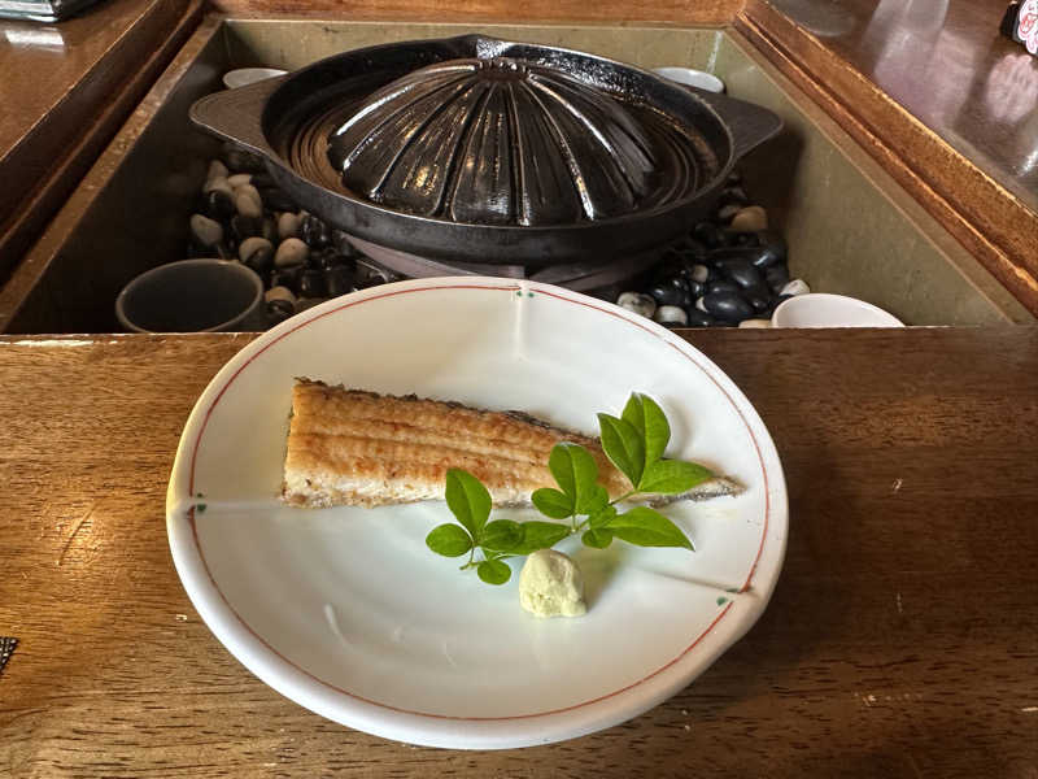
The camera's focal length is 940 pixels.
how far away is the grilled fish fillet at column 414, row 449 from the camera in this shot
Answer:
35.2 cm
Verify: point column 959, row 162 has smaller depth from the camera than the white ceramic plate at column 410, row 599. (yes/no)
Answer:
No
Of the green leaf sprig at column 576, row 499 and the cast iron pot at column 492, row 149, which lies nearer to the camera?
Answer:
The green leaf sprig
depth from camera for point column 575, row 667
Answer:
29.6 cm
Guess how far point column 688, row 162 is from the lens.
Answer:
62.4 cm
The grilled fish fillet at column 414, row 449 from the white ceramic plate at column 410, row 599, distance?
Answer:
6.0 cm
